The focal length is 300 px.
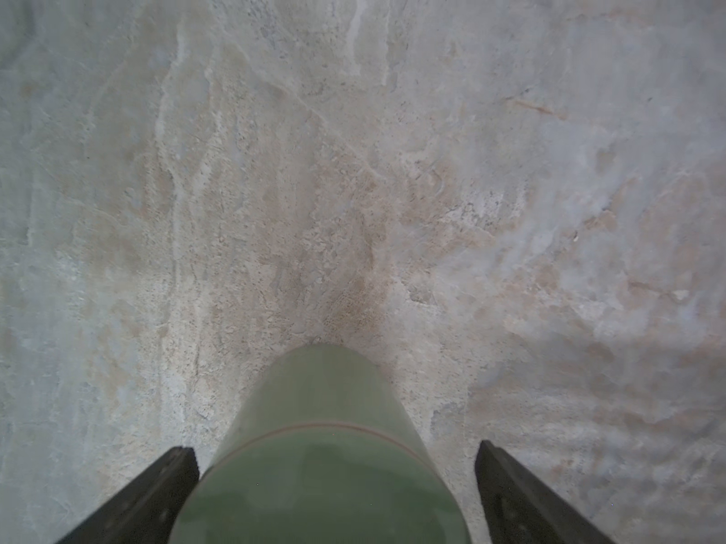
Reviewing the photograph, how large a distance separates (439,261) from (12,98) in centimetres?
21.1

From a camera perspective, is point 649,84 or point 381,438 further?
point 649,84

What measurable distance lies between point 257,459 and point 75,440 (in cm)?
14.7

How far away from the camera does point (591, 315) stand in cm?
16.7

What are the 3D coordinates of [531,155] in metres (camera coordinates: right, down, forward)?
(0.082, -0.053, 0.157)

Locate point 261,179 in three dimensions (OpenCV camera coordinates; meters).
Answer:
(-0.049, -0.041, 0.144)

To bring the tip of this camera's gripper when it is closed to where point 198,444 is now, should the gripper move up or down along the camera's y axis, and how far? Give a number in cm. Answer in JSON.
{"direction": "down", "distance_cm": 3.0}

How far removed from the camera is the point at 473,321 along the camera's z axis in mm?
161

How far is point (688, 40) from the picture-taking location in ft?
0.53

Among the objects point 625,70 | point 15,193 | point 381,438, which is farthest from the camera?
point 625,70

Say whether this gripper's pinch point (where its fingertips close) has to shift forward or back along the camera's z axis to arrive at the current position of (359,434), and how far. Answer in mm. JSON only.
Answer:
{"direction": "back", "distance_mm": 19}

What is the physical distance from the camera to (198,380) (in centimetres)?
14.7

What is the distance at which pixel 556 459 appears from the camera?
17.2 centimetres

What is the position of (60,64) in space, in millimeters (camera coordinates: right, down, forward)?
(-137, -88, 130)

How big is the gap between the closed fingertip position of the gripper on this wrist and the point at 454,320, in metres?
0.09

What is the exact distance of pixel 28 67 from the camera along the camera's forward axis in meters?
0.13

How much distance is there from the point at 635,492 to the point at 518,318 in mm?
118

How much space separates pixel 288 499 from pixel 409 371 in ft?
0.33

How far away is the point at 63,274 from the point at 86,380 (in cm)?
5.0

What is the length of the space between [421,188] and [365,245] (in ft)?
0.12

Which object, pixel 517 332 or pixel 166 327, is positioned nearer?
pixel 166 327

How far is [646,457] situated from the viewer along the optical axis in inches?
6.96

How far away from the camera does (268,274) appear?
147 mm

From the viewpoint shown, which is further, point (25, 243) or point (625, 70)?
point (625, 70)

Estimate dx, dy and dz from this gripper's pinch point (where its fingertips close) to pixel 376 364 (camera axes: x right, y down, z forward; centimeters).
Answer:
(1.3, -0.8, 6.3)

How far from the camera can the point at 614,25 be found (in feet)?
0.52

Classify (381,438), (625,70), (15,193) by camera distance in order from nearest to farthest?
1. (381,438)
2. (15,193)
3. (625,70)
